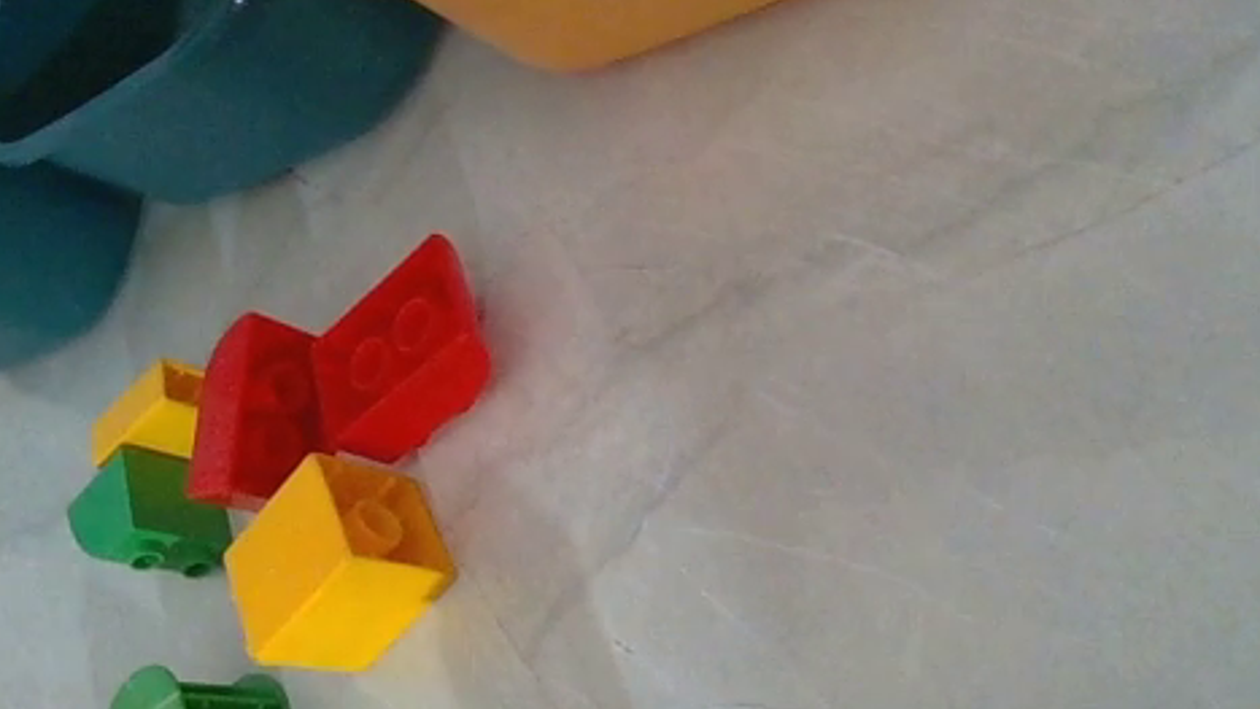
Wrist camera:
<question>At a 3 centimetres opening, is the yellow lego at x=344, y=559 too wide for the gripper fingers?</question>
<answer>yes</answer>
<question>Along the camera's axes, how far is it from the yellow lego at x=344, y=559 to the green plastic brick at x=133, y=516 in each of left/right, up/down and forward/back?</question>
<answer>left: 7.2 centimetres; up: 0.4 centimetres; forward: 6.3 centimetres</answer>
<question>What horizontal direction, left or right, takes the red lego at x=403, y=362 to the green plastic brick at x=133, y=516 in this picture?</question>
<answer>left</answer>
<question>From the yellow lego at x=344, y=559, which vertical direction in the image leads to the red lego at x=403, y=362? Say up or down.</question>
<answer>up</answer>
